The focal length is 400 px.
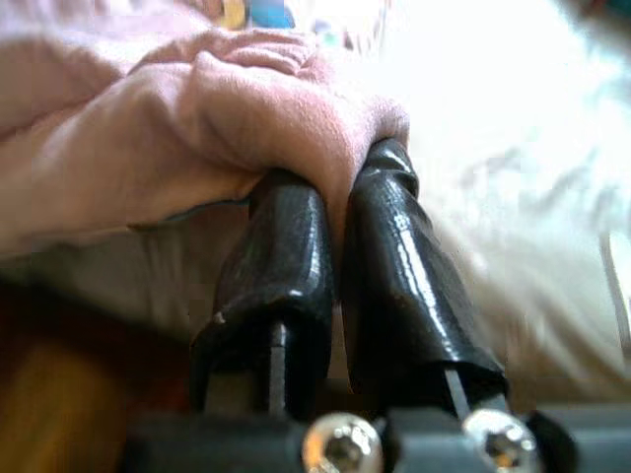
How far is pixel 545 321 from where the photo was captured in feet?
1.537

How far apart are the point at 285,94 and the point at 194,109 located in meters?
0.022

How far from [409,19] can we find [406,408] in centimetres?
86.8

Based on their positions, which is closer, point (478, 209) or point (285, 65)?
point (285, 65)

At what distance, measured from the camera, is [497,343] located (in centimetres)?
45.6

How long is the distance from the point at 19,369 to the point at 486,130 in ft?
3.296

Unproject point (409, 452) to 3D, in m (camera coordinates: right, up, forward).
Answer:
(0.013, -0.028, 0.051)

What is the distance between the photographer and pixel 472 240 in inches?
19.70

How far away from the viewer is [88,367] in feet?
2.657

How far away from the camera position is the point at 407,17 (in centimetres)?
78.4

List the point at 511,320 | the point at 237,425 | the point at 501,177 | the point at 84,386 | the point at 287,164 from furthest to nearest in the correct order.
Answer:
the point at 84,386, the point at 501,177, the point at 511,320, the point at 287,164, the point at 237,425

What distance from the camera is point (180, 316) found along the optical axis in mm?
552

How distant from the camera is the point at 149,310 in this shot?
58.6 centimetres

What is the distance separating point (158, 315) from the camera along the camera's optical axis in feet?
1.944

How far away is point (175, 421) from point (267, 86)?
0.196 feet

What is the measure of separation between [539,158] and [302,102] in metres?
0.704

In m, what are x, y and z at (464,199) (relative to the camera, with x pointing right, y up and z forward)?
(0.212, 0.048, 0.540)

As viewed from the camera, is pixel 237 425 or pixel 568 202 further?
pixel 568 202

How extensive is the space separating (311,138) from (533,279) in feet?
1.699

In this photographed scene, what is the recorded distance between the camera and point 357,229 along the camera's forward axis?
0.062 m

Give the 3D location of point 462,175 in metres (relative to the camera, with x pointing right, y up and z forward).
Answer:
(0.219, 0.084, 0.565)

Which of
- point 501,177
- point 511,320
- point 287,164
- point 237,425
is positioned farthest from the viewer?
point 501,177

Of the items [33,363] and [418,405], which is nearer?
[418,405]
